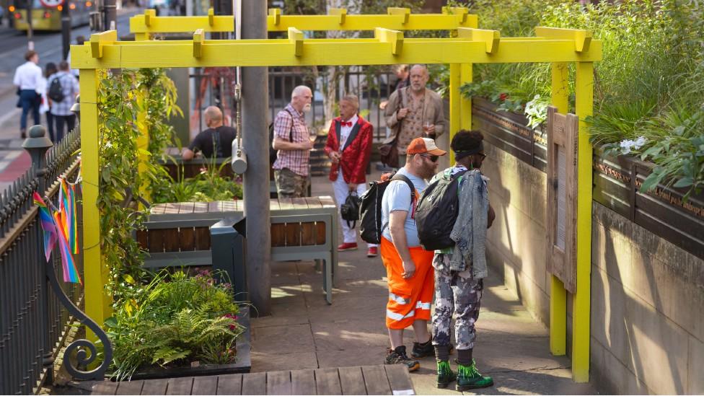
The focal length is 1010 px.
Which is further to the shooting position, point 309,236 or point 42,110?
point 42,110

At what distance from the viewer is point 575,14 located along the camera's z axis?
850cm

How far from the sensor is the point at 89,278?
646cm

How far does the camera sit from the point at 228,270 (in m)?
7.73

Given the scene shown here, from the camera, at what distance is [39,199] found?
5.66 metres

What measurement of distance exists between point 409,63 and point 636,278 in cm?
196

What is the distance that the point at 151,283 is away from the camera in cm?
698

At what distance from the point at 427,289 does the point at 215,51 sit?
7.02ft

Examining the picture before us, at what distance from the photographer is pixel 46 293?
5.87 metres

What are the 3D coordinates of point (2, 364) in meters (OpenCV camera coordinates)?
(-1.63, 0.78, 4.73)

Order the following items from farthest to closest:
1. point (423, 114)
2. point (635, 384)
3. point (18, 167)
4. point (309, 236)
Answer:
point (18, 167) → point (423, 114) → point (309, 236) → point (635, 384)

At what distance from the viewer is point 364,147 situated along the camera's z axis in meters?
10.2

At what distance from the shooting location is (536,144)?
7.93 metres

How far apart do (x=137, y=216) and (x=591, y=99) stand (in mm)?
3752

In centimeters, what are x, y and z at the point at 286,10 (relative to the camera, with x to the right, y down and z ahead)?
(-117, -336, 1812)

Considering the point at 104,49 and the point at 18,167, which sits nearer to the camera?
the point at 104,49

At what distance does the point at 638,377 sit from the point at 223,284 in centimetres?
301

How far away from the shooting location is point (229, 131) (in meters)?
11.1

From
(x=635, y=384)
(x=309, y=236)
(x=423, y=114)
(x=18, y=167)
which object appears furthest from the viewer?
(x=18, y=167)

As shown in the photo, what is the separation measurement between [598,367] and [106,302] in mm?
3315

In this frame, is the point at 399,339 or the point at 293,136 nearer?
the point at 399,339

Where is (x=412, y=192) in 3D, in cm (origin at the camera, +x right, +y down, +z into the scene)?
(40, -3, 664)

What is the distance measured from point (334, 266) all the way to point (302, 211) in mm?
604
